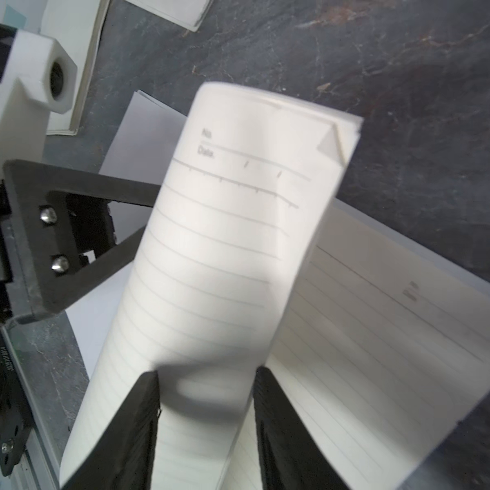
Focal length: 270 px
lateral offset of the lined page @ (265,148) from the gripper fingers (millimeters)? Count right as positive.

+17

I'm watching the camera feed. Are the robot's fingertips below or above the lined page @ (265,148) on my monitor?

below

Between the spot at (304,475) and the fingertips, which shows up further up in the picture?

the fingertips

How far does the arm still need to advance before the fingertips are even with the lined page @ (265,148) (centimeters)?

2.4

